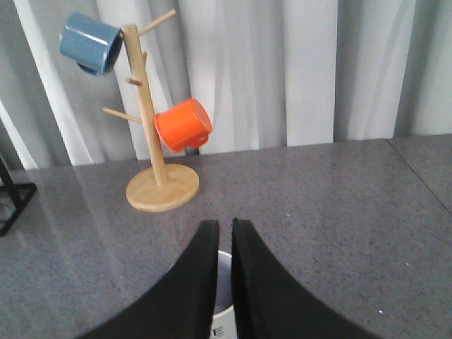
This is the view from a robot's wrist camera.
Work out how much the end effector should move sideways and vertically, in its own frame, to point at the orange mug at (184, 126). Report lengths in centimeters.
Left by 7 cm, down by 7 cm
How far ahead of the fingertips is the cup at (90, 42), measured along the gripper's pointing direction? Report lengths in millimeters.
405 mm
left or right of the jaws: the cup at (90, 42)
Left
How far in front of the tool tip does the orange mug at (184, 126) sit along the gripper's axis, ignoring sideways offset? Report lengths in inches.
17 in
